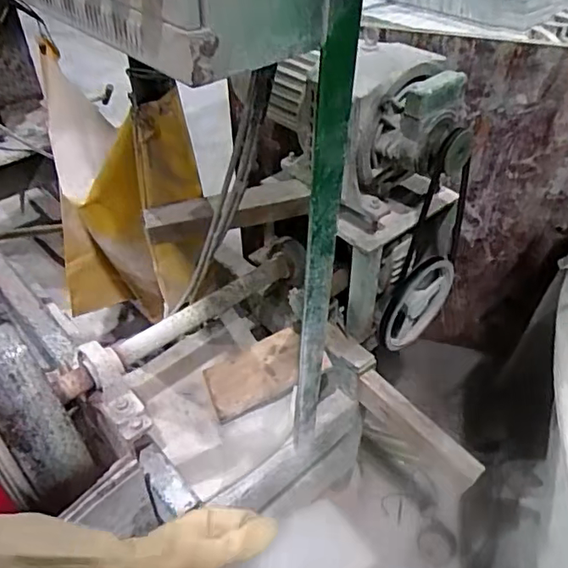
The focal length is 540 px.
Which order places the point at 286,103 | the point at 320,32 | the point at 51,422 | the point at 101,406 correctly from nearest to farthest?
the point at 320,32 < the point at 51,422 < the point at 101,406 < the point at 286,103

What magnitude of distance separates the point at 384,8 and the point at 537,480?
137.7 cm

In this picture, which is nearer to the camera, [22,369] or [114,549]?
[114,549]

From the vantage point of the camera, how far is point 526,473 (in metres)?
1.29

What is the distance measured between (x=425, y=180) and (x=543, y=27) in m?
0.78

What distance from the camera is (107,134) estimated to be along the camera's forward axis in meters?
1.22

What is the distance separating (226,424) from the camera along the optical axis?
104.1 centimetres

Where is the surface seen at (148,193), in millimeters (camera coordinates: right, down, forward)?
(-242, -161, 971)

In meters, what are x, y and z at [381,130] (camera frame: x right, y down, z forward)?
(0.155, -0.244, 0.867)

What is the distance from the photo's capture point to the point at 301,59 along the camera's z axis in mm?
926

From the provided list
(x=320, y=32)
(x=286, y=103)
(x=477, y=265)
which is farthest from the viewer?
(x=477, y=265)

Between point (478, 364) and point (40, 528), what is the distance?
1.45m

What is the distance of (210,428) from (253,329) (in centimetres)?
29.2

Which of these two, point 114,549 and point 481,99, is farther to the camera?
point 481,99

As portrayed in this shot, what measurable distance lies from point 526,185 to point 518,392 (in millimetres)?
610

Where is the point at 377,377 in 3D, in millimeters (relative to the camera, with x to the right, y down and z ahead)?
(186, 186, 1081)

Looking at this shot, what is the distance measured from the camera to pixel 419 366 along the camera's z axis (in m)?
1.72

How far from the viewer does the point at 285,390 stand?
41.57 inches

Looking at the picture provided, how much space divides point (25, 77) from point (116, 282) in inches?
21.50

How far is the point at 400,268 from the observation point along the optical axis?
1.08 meters

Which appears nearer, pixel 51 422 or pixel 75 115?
pixel 51 422

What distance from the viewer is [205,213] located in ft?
3.13

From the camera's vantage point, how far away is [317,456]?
1097mm
